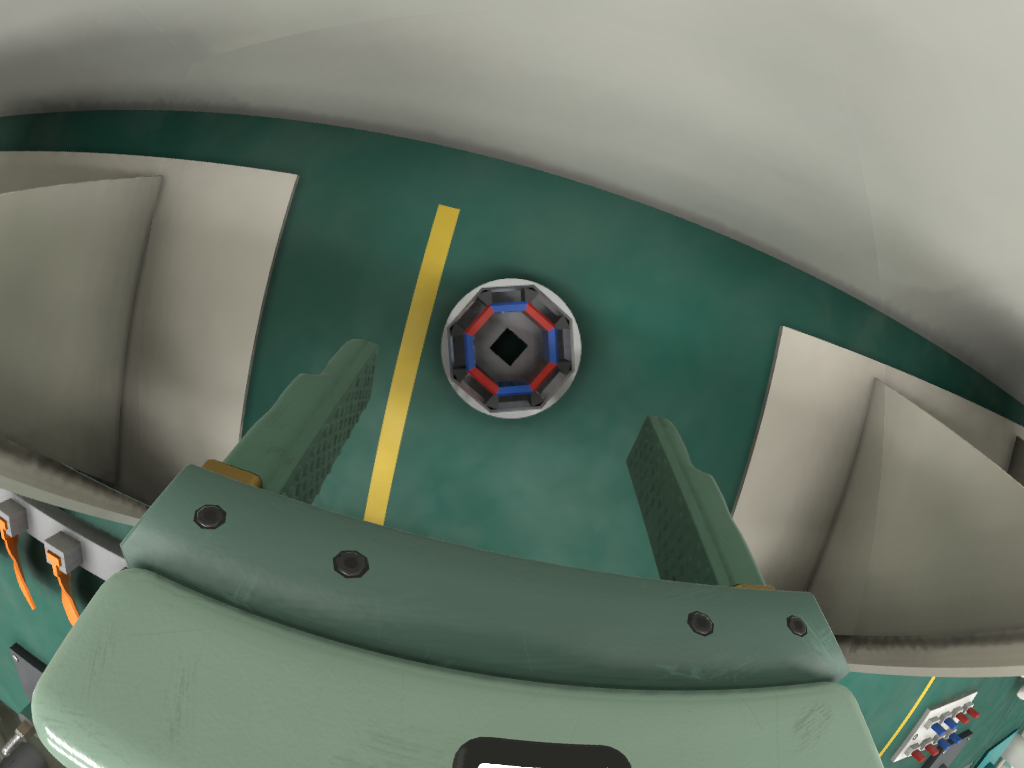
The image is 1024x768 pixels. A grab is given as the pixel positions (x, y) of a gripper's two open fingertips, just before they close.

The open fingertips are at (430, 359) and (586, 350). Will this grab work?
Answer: Yes

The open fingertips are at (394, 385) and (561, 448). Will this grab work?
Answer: No

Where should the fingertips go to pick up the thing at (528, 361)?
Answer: [[465, 425], [552, 269]]

